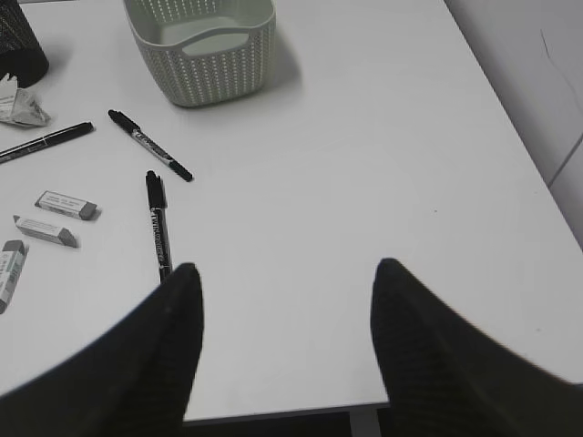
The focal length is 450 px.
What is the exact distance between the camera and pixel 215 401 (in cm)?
32.4

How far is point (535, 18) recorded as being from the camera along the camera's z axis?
1.552 feet

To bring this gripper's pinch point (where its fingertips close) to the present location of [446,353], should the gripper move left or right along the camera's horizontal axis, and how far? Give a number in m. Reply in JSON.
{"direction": "right", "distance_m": 0.027}

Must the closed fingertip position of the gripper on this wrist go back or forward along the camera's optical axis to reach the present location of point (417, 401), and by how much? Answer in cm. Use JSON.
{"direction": "back", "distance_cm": 3.3}

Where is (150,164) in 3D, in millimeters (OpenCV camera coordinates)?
(-147, -38, 464)

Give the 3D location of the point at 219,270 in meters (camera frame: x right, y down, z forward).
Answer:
(-0.064, 0.060, 0.387)

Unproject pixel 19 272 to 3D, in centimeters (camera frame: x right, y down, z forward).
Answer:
(-23.7, 6.2, 39.0)

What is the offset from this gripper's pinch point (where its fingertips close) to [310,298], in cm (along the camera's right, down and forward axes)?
(1.5, 5.5, 24.9)

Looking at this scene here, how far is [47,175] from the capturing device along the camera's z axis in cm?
45.8

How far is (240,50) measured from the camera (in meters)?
0.461

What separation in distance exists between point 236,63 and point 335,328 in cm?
28.8

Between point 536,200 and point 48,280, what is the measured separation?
0.445 m

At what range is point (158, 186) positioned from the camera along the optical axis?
0.438 metres

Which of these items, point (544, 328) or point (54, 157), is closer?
point (544, 328)

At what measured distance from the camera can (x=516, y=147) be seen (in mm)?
467

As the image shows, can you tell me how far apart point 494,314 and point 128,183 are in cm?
35.4

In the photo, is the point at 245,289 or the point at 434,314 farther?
the point at 245,289

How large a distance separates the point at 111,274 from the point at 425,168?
31.3 cm

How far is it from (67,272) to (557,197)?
0.467m

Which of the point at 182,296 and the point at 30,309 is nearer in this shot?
the point at 182,296

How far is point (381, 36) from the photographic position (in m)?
0.587

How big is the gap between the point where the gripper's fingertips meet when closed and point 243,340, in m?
0.246

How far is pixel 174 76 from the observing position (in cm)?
46.7

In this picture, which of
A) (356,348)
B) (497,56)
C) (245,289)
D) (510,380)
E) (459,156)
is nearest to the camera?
(510,380)

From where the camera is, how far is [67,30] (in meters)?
0.612

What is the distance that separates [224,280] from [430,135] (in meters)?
0.267

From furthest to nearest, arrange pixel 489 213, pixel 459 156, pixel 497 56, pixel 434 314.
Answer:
pixel 497 56 > pixel 459 156 > pixel 489 213 > pixel 434 314
